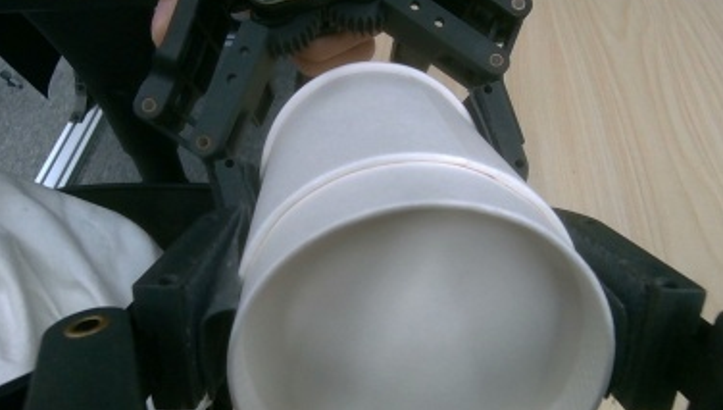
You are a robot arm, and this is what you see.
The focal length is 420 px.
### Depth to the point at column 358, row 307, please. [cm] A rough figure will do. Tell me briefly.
Depth: 7 centimetres.

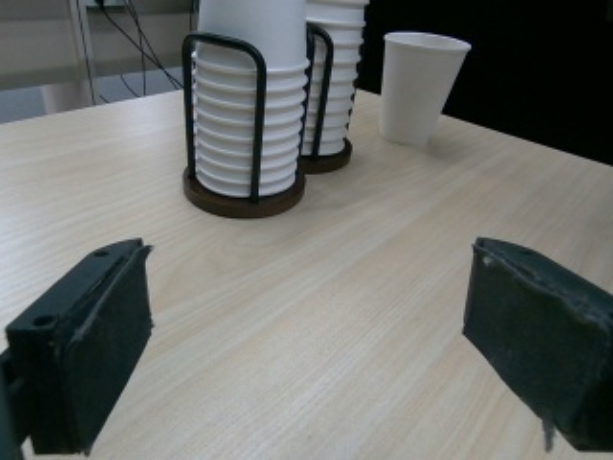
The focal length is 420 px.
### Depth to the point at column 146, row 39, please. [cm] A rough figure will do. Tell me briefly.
Depth: 104 centimetres.

